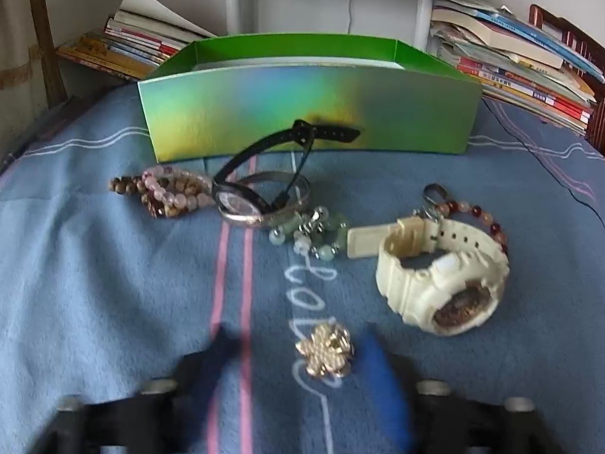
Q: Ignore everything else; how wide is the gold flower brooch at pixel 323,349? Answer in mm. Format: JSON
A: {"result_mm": 21}
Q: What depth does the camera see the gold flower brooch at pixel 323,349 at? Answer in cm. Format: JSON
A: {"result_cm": 11.6}
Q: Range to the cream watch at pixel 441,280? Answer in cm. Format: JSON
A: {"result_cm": 10.7}
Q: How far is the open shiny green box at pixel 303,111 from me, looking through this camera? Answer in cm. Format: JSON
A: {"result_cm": 20.8}
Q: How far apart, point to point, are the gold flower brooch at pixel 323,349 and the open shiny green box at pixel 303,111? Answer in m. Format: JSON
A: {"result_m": 0.169}
